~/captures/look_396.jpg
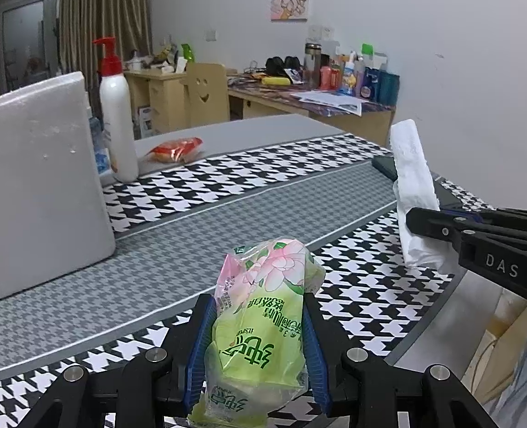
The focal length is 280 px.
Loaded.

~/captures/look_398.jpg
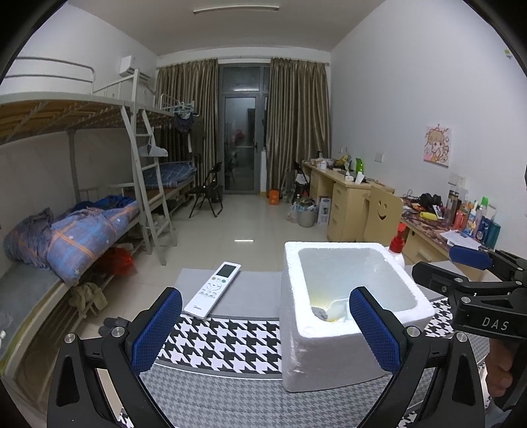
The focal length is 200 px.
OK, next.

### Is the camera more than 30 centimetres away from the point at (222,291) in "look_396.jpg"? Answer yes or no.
No.

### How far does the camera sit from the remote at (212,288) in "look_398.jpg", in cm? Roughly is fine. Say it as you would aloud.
Forty-one centimetres.

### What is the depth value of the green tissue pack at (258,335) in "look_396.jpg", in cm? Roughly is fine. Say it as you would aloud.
Nine centimetres.

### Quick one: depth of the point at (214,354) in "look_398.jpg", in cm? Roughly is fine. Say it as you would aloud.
Twenty-eight centimetres.

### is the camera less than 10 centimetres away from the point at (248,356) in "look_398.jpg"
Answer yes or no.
No.

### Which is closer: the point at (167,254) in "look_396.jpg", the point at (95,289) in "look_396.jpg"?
The point at (95,289) in "look_396.jpg".

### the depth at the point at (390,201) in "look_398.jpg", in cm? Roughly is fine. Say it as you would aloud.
One hundred two centimetres.

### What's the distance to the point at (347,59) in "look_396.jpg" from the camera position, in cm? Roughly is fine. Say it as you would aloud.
One hundred twelve centimetres.

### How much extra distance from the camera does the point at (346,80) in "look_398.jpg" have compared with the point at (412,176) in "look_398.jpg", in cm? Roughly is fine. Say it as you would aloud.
Ninety-seven centimetres.

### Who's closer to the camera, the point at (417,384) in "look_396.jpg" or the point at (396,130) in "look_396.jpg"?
The point at (417,384) in "look_396.jpg".

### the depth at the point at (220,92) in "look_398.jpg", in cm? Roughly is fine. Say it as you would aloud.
Three hundred twelve centimetres.

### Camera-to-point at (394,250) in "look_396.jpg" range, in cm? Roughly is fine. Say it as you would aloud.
Twenty-seven centimetres.

